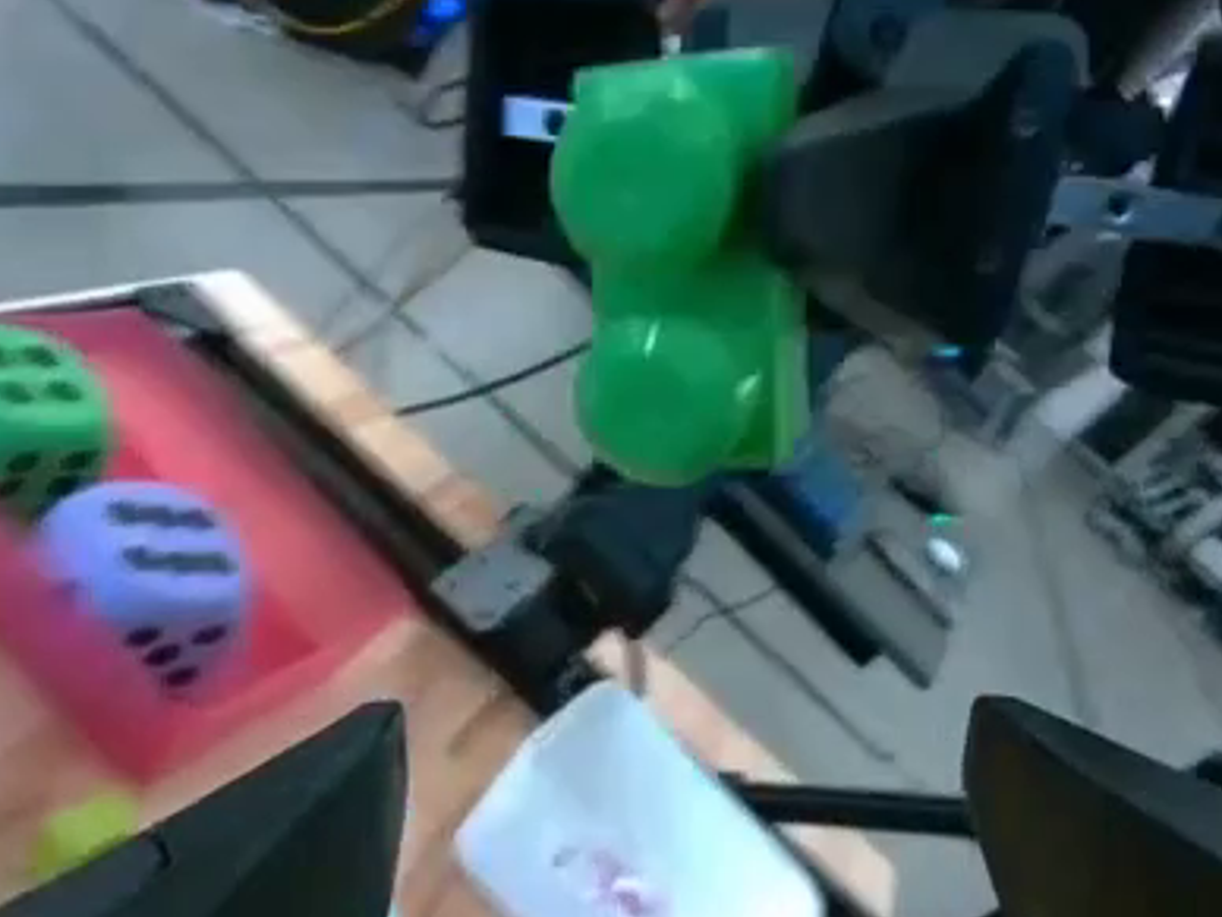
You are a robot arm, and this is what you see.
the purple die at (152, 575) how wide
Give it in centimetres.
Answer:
10.4 centimetres
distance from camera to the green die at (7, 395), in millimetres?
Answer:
488 millimetres
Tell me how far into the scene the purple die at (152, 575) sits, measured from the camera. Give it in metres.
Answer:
0.465 metres
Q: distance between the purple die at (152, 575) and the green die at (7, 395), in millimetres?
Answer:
120 millimetres
